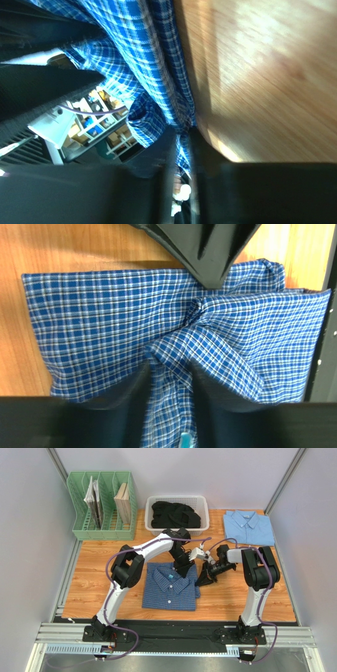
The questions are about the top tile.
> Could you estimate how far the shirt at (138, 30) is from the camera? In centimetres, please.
8.0 centimeters
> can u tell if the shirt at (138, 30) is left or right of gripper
left
